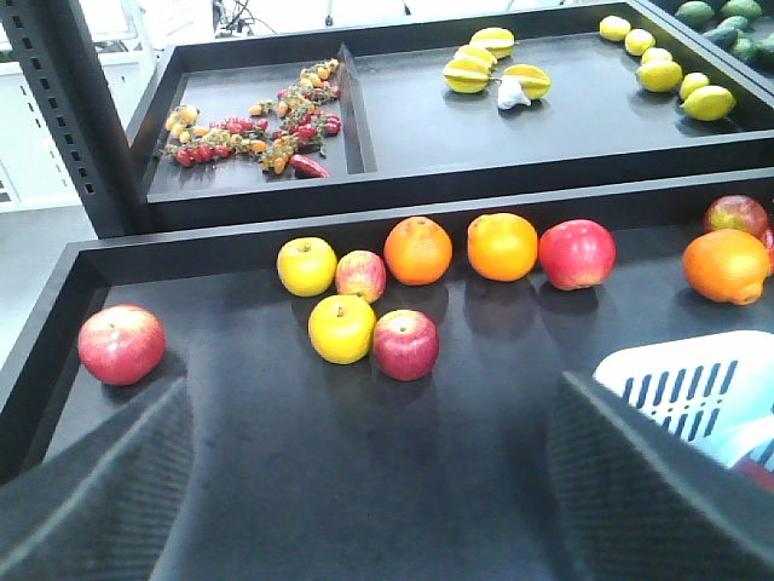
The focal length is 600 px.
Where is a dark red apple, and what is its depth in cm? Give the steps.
Position in the image: (122, 339)
Endpoints: (93, 314), (149, 371)
Span in the image = sqrt((149 - 93)**2 + (371 - 314)**2) = 80 px
Actual span ~ 9.0 cm
Depth = focal length * actual span / span in the image = 600 * 9.0 / 80 = 67.5 cm
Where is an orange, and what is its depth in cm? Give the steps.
Position in the image: (417, 247)
Endpoints: (393, 227), (441, 275)
Span in the image = sqrt((441 - 393)**2 + (275 - 227)**2) = 68 px
Actual span ~ 8.9 cm
Depth = focal length * actual span / span in the image = 600 * 8.9 / 68 = 78.5 cm
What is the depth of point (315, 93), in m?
1.262
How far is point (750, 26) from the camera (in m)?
1.445
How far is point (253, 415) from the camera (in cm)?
66.0
